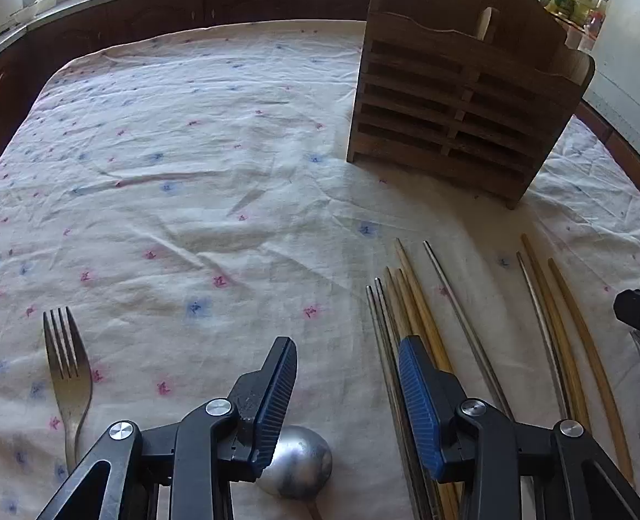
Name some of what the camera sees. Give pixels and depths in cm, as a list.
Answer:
- cloth (185,163): 23.0 cm
- holder (464,108): 18.8 cm

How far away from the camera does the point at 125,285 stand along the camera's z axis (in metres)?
0.167

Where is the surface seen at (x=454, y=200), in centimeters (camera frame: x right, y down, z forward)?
(9.8, -4.4, 23.2)

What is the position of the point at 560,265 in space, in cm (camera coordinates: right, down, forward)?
(17.8, 0.4, 20.5)

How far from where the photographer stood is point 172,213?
201 millimetres

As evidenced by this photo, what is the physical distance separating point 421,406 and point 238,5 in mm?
1227

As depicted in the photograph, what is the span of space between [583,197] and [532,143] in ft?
0.460

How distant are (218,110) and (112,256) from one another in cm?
17.0

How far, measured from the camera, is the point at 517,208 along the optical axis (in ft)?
0.775

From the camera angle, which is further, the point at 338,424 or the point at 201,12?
the point at 201,12

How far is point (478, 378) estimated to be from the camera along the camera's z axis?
0.154 metres

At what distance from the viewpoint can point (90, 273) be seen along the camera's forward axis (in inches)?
6.65

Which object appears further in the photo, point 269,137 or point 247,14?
point 247,14

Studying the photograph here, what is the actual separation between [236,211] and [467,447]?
0.181 metres

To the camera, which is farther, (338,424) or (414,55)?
(414,55)

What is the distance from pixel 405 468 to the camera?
0.127 m

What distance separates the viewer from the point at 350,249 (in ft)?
0.643

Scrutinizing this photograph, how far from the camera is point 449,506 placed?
114 mm
